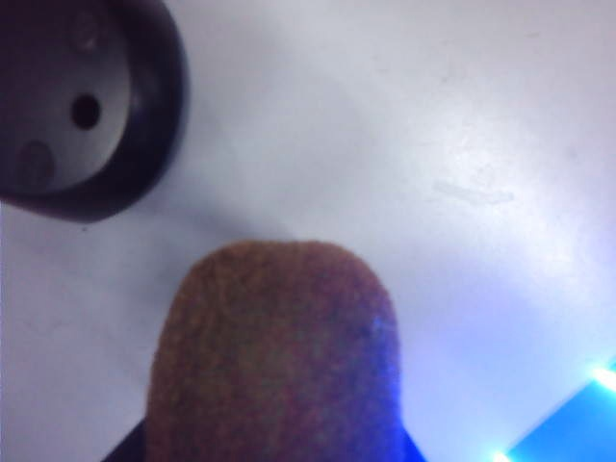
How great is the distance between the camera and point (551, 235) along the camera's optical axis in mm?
121

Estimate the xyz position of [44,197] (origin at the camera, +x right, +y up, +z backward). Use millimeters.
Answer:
(-49, 6, -79)

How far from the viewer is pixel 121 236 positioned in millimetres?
121

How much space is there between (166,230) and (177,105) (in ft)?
0.150

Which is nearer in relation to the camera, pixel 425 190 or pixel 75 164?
pixel 75 164

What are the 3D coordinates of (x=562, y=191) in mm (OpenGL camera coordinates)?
(67, 11, -120)

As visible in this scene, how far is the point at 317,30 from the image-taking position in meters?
0.116

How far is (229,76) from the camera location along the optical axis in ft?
0.385

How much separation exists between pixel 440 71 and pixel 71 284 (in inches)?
4.58

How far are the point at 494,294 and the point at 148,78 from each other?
0.332 ft

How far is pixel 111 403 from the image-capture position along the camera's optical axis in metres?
0.125

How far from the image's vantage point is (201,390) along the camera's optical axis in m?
0.073

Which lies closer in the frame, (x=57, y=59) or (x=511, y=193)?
(x=57, y=59)

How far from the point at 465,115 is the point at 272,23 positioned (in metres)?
0.057

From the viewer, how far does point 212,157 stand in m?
0.119

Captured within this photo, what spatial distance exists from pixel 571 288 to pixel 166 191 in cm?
11.5

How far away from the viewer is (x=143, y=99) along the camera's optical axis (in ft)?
0.257

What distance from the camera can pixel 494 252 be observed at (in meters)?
0.121

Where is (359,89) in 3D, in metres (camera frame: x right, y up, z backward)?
(0.012, 0.038, -0.117)

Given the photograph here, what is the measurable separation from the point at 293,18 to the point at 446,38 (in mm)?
41

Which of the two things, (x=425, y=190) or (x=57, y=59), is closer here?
(x=57, y=59)
